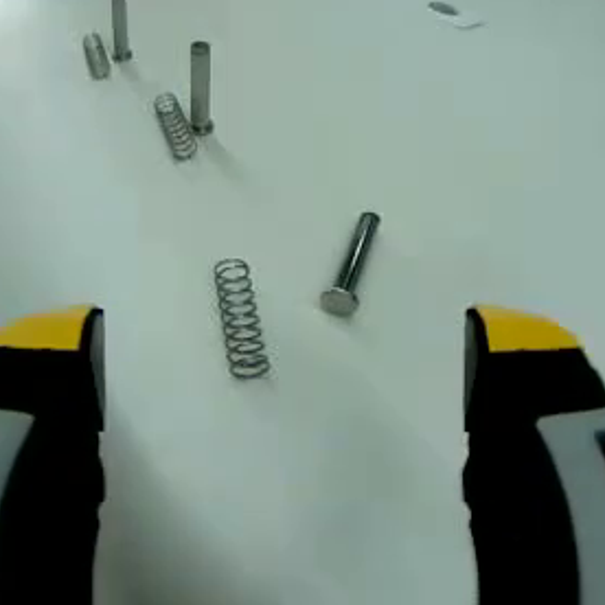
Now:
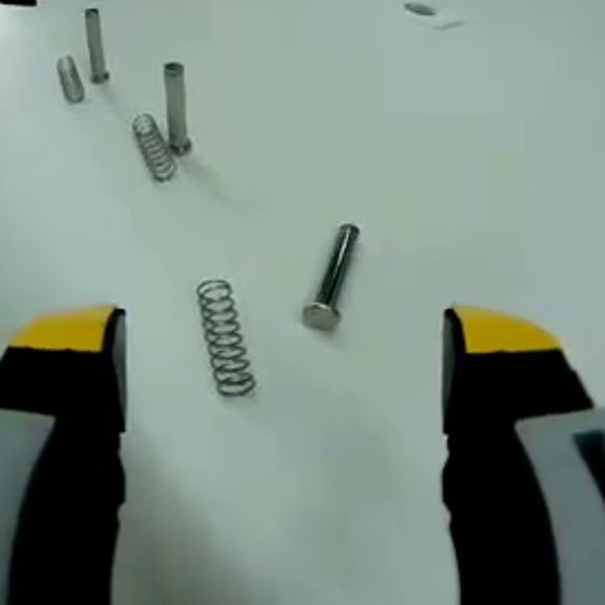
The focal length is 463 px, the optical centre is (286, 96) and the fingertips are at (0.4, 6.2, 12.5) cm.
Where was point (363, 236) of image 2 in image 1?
[383, 225]
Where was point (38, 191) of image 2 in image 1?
[55, 166]
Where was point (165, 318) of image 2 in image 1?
[176, 299]
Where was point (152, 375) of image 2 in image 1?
[159, 358]
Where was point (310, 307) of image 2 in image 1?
[328, 292]
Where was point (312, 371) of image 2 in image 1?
[328, 357]
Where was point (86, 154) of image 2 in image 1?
[106, 131]
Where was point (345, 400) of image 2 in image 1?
[360, 388]
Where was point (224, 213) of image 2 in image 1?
[243, 195]
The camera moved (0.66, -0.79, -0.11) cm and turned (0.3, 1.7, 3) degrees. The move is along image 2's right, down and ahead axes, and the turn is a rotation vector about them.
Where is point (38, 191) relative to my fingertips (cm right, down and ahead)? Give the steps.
Same point in image 1: (55, 166)
Lens distortion: too large to triangulate
Depth by eye ≈ 24.1 cm
Right of the camera ≈ -14.6 cm
Down from the camera ≈ 5.6 cm
Offset = (right, down, depth) − fingertips = (-14.6, 5.6, 24.1) − (0.4, 6.2, 12.5) = (-15.0, -0.6, 11.6) cm
Between the fingers? no
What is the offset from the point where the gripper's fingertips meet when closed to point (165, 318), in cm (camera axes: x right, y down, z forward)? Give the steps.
Same point in image 1: (176, 299)
Lens distortion: too large to triangulate
Depth by eye ≈ 18.4 cm
Right of the camera ≈ -5.4 cm
Down from the camera ≈ 9.9 cm
Offset = (right, down, depth) − fingertips = (-5.4, 9.9, 18.4) − (0.4, 6.2, 12.5) = (-5.8, 3.7, 5.9) cm
Between the fingers? no
